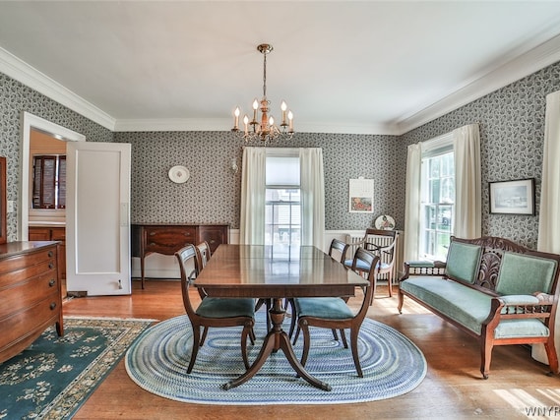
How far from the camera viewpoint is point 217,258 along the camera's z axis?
240cm

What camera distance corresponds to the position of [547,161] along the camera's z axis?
2.29 m

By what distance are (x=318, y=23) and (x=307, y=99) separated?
1513 mm

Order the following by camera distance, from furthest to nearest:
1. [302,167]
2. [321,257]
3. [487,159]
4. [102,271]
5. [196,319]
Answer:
1. [302,167]
2. [102,271]
3. [487,159]
4. [321,257]
5. [196,319]

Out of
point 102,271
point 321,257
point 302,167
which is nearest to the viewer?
point 321,257

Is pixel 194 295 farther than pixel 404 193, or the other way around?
pixel 404 193

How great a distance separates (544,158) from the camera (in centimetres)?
232

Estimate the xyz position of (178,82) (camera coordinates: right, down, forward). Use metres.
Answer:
(-1.13, -1.42, 3.00)

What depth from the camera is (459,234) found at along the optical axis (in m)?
3.24

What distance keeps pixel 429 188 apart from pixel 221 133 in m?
3.30

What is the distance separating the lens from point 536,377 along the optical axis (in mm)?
2129

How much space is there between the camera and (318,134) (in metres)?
4.61

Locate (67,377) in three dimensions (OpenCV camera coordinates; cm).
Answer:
(-154, 121, 191)

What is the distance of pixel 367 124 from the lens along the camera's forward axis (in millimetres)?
4588

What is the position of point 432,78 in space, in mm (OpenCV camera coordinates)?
(1618, -1406, 3008)

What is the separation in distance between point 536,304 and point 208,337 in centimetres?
263

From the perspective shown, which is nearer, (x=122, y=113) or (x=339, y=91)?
(x=339, y=91)

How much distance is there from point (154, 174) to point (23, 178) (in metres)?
1.87

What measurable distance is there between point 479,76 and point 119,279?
4.90m

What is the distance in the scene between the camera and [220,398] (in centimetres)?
177

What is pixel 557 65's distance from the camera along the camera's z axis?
7.72 ft

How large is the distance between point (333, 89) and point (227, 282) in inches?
103

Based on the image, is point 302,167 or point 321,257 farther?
point 302,167
